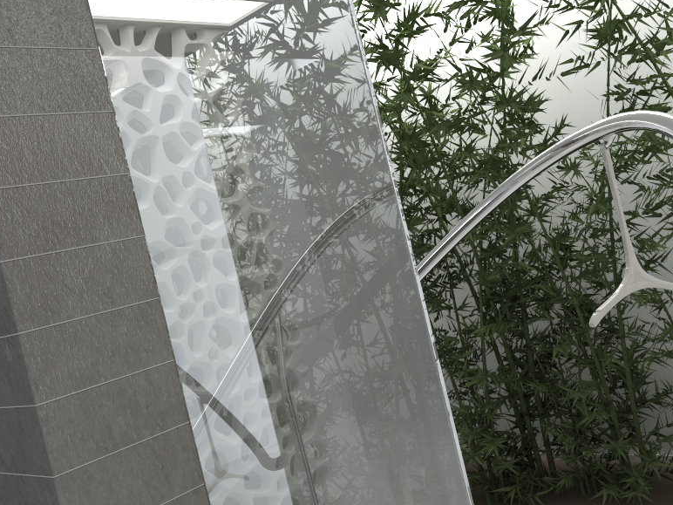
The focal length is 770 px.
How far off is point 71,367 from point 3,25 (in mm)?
661

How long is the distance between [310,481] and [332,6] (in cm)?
128

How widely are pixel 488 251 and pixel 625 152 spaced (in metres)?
1.04

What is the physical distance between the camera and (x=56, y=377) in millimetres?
1412

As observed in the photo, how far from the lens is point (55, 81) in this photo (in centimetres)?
151

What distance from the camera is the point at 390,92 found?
19.0 ft

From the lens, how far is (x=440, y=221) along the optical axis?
5.06 meters

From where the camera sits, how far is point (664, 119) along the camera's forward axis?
2204mm

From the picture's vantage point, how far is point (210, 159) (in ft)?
5.80

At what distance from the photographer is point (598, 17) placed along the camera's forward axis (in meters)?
4.24

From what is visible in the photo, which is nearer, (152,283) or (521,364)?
(152,283)

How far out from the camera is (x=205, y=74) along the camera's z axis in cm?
180

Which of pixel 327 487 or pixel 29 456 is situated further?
pixel 327 487

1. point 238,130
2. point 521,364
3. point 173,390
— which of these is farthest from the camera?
point 521,364

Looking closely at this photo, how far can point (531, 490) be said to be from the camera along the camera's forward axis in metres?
4.59

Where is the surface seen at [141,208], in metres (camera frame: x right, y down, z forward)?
(-0.41, -0.09, 1.61)

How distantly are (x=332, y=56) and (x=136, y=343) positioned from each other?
102 centimetres

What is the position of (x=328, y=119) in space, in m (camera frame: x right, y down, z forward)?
(-0.02, -0.36, 2.08)

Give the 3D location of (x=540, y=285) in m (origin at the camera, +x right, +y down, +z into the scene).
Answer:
(1.18, 0.19, 4.51)

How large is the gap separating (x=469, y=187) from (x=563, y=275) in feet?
2.44

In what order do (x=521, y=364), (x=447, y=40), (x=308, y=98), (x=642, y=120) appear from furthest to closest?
(x=447, y=40) > (x=521, y=364) > (x=642, y=120) > (x=308, y=98)

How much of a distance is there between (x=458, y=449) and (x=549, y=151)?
43.8 inches
